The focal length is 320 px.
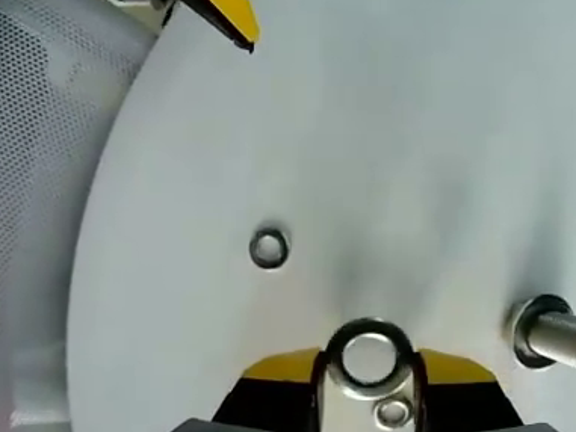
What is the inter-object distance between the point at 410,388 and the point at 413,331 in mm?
28

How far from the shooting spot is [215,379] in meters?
0.14

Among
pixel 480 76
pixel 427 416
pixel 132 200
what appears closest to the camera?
pixel 427 416

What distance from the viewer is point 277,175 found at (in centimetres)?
15.4

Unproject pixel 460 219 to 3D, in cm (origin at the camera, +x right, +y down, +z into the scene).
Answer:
(7.7, 0.2, 13.0)

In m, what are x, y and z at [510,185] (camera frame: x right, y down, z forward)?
(0.105, -0.015, 0.126)

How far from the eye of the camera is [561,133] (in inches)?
4.81

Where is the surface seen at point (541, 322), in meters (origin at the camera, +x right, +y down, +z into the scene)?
(0.099, 0.044, 0.094)

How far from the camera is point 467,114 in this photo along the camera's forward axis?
0.14m

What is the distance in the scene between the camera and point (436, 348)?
123 millimetres

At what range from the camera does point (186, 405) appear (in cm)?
14.6

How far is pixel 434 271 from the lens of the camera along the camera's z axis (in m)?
0.13

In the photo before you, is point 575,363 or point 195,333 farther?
point 195,333

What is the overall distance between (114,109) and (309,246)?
0.563 feet

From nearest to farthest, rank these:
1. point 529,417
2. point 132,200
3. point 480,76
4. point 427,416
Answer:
point 427,416 → point 529,417 → point 480,76 → point 132,200

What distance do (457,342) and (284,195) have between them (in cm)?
10.5

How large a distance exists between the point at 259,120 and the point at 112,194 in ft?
0.34

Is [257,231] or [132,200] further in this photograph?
[132,200]

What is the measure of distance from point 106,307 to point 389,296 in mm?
162

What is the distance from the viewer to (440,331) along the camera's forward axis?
4.87 inches

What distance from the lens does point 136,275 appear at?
0.543ft
